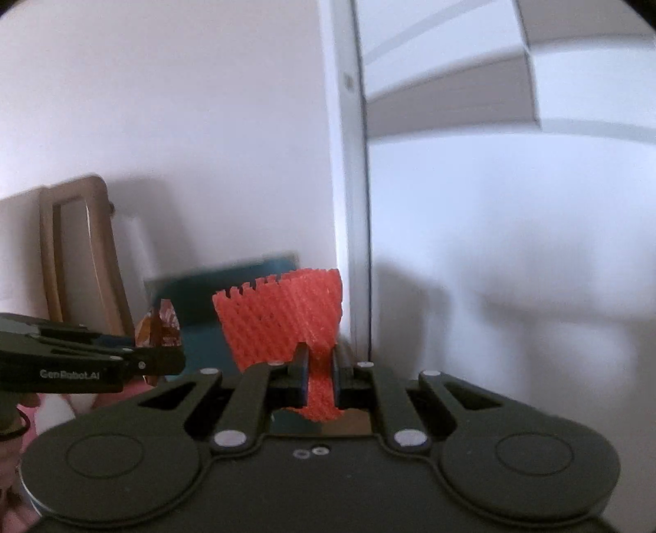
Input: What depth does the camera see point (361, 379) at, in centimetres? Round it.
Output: It's roughly 10 cm from the lens.
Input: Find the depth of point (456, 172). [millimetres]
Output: 396 mm.
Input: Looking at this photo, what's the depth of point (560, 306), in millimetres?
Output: Its depth is about 271 mm.
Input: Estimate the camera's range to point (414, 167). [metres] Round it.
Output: The camera is 0.48 m from point (414, 167).
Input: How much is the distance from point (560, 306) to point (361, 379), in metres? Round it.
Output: I get 0.30 m.
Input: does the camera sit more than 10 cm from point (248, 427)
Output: No
